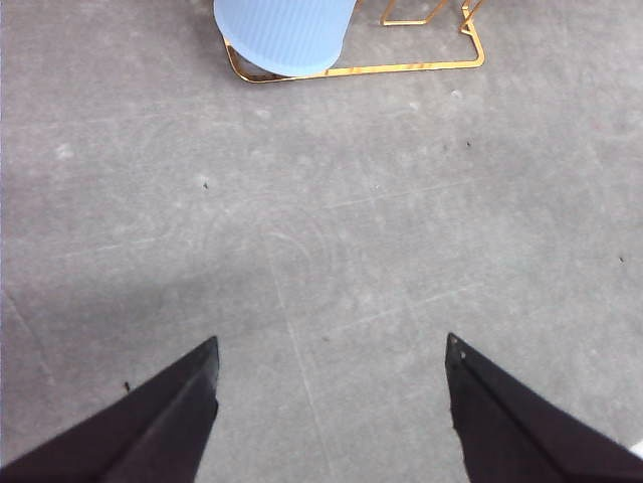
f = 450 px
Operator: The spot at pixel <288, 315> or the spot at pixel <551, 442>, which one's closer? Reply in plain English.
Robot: In this photo, of the spot at pixel <551, 442> and the spot at pixel <288, 315>, the one closer to the camera is the spot at pixel <551, 442>.
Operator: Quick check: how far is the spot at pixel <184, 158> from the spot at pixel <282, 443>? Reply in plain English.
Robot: The distance of the spot at pixel <184, 158> from the spot at pixel <282, 443> is about 18.3 cm.
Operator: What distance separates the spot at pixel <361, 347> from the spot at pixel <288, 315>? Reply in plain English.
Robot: The vector from the spot at pixel <361, 347> to the spot at pixel <288, 315> has a length of 5.1 cm.
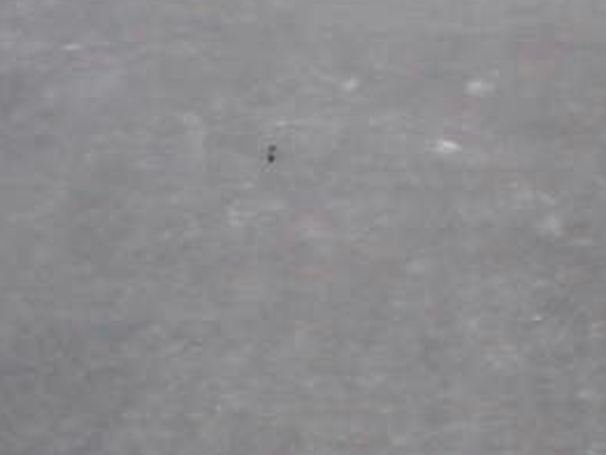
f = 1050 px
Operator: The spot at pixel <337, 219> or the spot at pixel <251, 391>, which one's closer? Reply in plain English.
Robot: In this photo, of the spot at pixel <251, 391> and the spot at pixel <337, 219>, the one closer to the camera is the spot at pixel <251, 391>.
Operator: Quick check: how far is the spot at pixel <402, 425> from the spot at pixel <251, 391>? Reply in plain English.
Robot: The distance of the spot at pixel <402, 425> from the spot at pixel <251, 391> is about 4.9 cm.
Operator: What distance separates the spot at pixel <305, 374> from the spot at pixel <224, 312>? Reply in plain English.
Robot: The vector from the spot at pixel <305, 374> to the spot at pixel <224, 312> has a length of 4.6 cm.
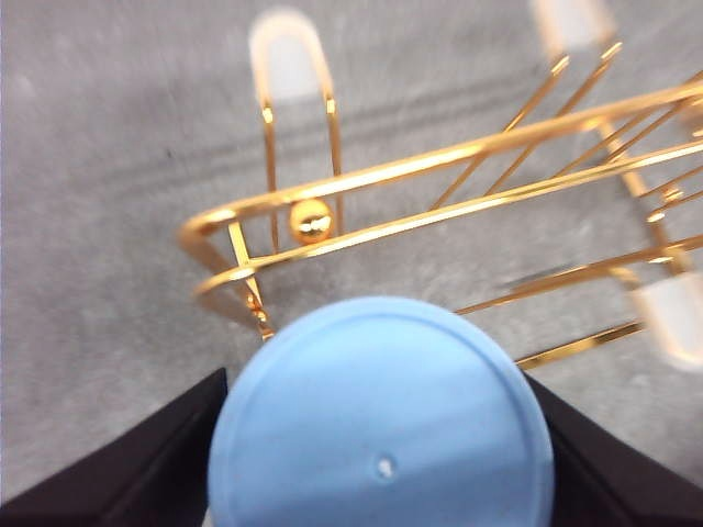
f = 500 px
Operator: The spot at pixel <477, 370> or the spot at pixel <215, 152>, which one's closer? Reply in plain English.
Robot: In this photo, of the spot at pixel <215, 152> and the spot at pixel <477, 370>, the one closer to the camera is the spot at pixel <477, 370>.
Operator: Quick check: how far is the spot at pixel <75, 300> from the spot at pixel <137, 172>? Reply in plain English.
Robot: The distance of the spot at pixel <75, 300> from the spot at pixel <137, 172> is about 7.4 cm.
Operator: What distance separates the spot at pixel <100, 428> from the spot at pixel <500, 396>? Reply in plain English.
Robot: The vector from the spot at pixel <100, 428> to the spot at pixel <500, 396> has a length of 22.5 cm.
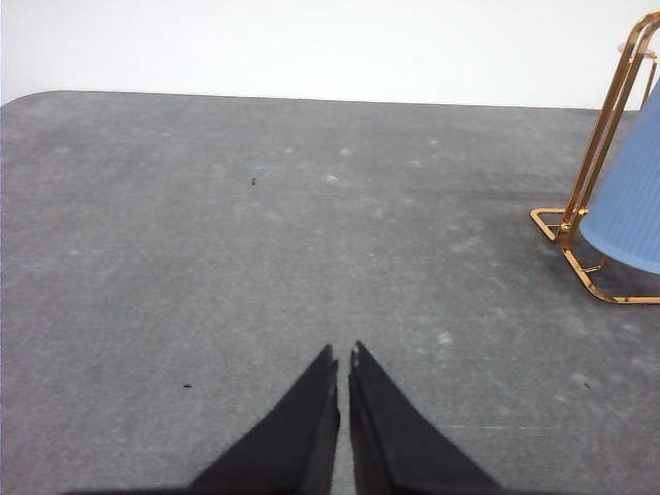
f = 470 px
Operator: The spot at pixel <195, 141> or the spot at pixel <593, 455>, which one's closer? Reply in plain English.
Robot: In this photo, of the spot at pixel <593, 455> and the spot at pixel <195, 141>, the one closer to the camera is the spot at pixel <593, 455>.
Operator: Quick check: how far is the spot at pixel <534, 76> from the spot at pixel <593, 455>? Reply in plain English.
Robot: The distance of the spot at pixel <534, 76> from the spot at pixel <593, 455> is about 60.1 cm.
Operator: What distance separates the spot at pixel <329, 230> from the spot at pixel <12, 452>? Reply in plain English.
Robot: The vector from the spot at pixel <329, 230> to the spot at pixel <12, 452> has a length of 25.1 cm.
